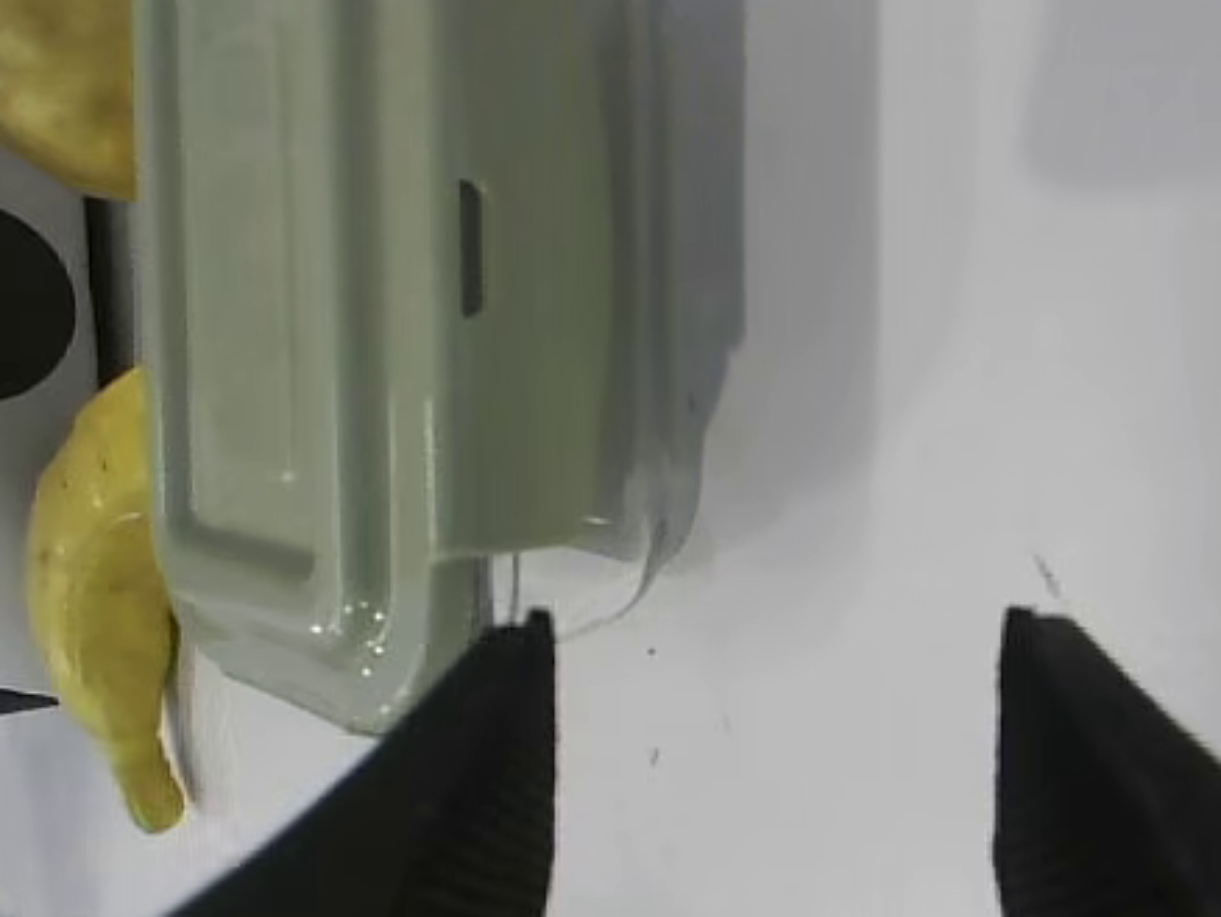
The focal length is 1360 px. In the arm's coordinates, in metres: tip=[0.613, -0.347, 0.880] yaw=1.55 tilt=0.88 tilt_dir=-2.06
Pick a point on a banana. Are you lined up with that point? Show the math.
Banana: pixel (96, 592)
Spot straight below the gripper: (1197, 584)
Error right in the picture: about -0.302 m
Error up in the picture: about -0.039 m
Picture right, in the arm's axes = (cos(yaw), sin(yaw)) = (cos(1.55), sin(1.55)) = (0.021, 1.000)
Picture up, in the arm's axes = (-sin(yaw), cos(yaw)) = (-1.000, 0.021)
Move = error right * picture right + error up * picture up = -0.302 * (0.021, 1.000) + (-0.039) * (-1.000, 0.021) = (0.033, -0.303) m
Goal = tip + move = (0.613, -0.347) + (0.033, -0.303) = (0.646, -0.650) m
Distance to move = sqrt(0.033^2 + (-0.303)^2) = 0.305 m
Lined up (within 0.02 m)? 0.305 >= 0.02, so no
